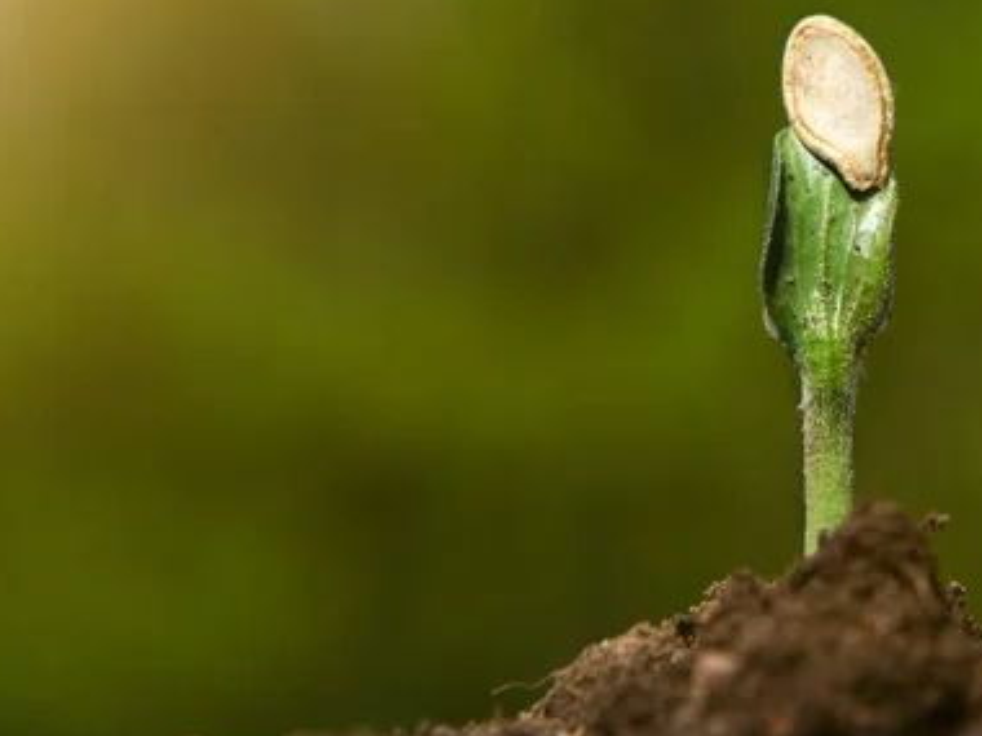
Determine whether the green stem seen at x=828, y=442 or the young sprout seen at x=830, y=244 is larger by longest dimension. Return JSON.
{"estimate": "young sprout"}
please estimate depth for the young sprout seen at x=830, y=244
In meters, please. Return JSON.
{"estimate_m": 0.260}
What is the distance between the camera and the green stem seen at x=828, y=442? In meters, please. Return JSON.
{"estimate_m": 0.261}
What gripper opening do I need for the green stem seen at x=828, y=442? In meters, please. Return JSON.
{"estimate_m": 0.004}
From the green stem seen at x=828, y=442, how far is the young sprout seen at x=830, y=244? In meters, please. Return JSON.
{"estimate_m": 0.019}
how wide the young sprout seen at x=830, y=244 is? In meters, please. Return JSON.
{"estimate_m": 0.012}
